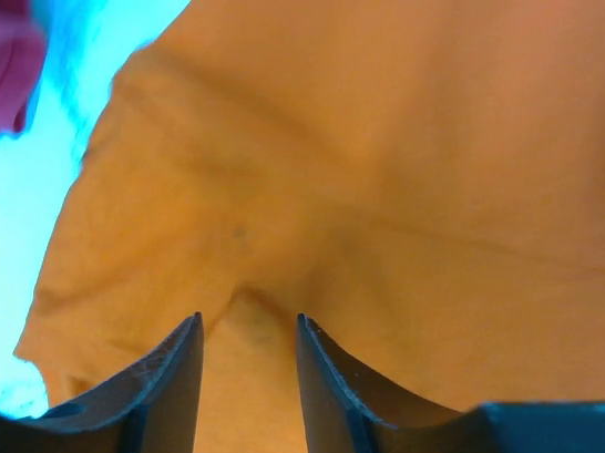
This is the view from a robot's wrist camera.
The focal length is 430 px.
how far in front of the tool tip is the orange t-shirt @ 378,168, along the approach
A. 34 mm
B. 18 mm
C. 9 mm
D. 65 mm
A
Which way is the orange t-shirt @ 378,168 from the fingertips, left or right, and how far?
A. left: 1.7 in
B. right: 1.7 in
B
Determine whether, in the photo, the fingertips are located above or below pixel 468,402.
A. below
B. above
B
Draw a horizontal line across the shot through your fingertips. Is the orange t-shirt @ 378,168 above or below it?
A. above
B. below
A
